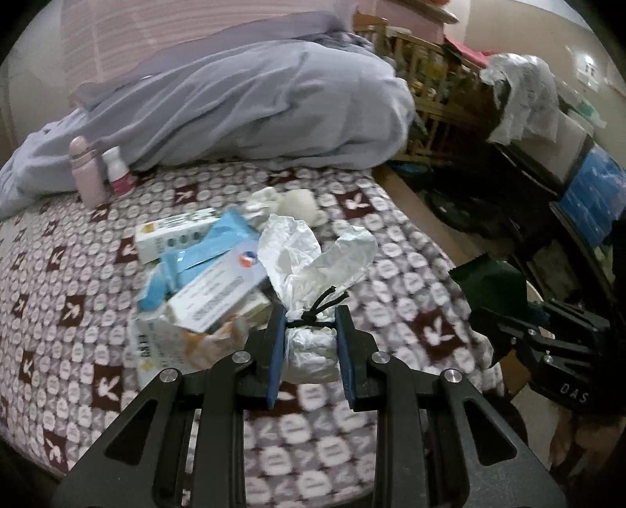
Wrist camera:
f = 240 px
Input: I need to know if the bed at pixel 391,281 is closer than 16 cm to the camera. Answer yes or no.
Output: No
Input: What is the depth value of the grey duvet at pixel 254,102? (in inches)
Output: 12 in
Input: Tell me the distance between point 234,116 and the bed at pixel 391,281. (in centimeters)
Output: 34 cm
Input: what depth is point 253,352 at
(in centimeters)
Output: 8 cm
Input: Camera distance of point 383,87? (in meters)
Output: 0.32 m
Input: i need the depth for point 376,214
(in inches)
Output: 13 in
